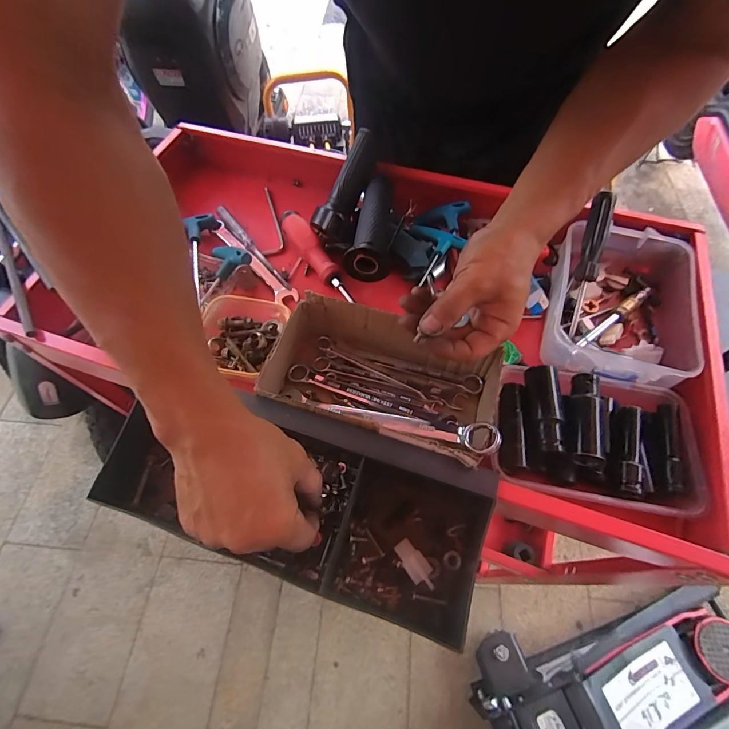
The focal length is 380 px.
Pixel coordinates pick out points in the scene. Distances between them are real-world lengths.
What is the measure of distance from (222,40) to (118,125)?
101.0 centimetres

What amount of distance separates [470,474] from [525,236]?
0.185m

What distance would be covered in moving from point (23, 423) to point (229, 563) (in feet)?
2.250

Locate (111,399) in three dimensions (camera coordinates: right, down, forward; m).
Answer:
(-0.332, 0.045, 0.497)

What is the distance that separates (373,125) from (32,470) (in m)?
1.125

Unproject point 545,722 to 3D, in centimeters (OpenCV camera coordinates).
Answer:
(31.4, 62.0, 65.8)

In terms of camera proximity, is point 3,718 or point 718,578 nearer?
point 718,578

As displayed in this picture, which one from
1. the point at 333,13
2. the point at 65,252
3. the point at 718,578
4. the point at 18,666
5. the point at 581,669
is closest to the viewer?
the point at 65,252

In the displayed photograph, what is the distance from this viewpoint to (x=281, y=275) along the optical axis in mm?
453

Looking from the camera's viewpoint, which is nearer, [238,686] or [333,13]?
[238,686]

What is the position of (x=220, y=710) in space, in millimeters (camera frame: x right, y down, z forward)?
(-288, 688, 756)

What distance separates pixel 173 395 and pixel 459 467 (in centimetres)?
20.4

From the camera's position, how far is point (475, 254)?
0.294m

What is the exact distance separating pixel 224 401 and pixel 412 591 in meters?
0.208

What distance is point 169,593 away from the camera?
2.776ft

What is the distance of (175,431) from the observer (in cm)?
22.9

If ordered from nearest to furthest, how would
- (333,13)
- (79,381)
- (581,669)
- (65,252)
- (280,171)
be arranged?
(65,252) → (79,381) → (280,171) → (581,669) → (333,13)

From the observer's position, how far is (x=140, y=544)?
88.9cm

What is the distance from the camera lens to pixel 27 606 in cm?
81.4

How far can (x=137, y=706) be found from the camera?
75.0 centimetres

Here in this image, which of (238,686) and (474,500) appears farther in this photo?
(238,686)

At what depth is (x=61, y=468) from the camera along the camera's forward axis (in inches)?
37.95

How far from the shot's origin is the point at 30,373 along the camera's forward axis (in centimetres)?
56.8
